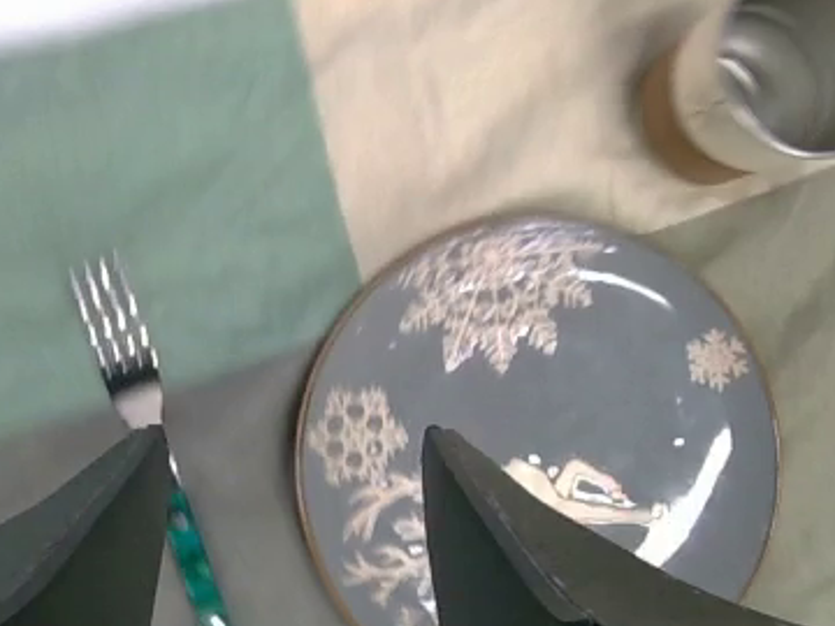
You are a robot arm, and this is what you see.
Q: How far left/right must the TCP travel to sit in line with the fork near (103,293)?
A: Left 3.3 inches
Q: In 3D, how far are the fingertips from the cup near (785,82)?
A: 14.3 inches
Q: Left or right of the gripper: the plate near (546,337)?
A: Right
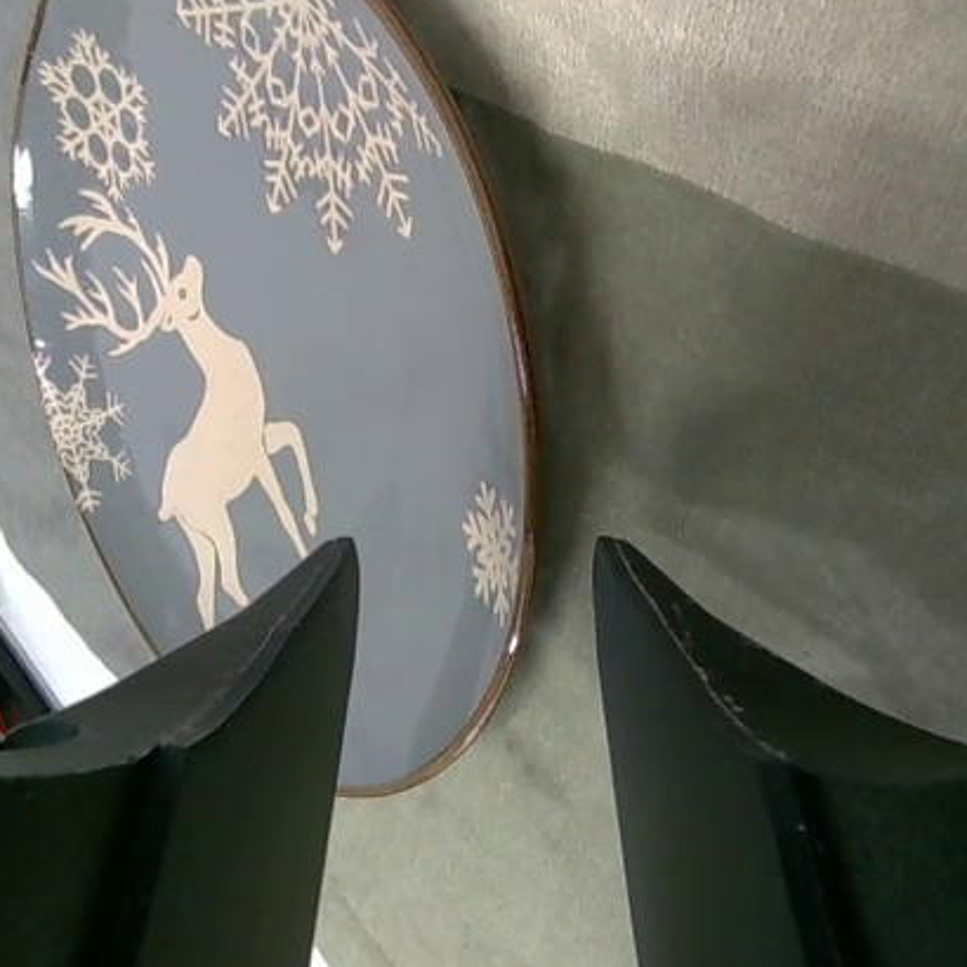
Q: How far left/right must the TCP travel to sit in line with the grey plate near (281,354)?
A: Left 1.9 inches
